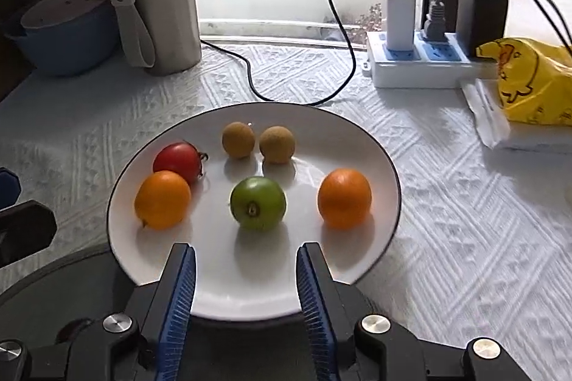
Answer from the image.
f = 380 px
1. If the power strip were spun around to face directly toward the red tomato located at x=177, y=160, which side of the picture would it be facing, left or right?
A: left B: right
A
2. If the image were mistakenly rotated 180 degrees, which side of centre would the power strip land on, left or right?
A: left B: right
A
